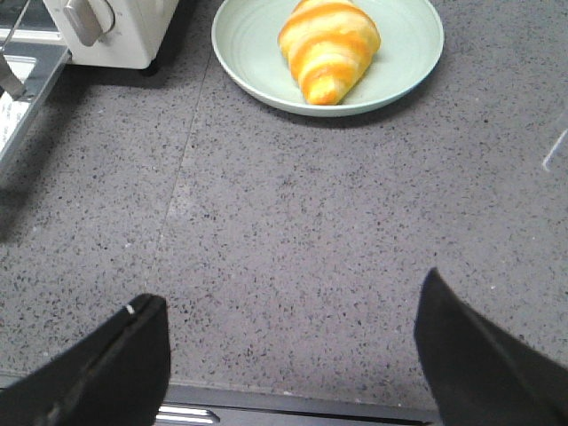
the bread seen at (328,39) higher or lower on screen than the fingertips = higher
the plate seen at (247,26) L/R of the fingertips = left
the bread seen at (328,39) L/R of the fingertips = right
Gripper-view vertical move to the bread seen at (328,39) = up
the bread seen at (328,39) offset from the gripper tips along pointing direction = 26.5 cm
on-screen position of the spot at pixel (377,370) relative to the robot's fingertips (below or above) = below
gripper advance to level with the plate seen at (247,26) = 34.0 cm
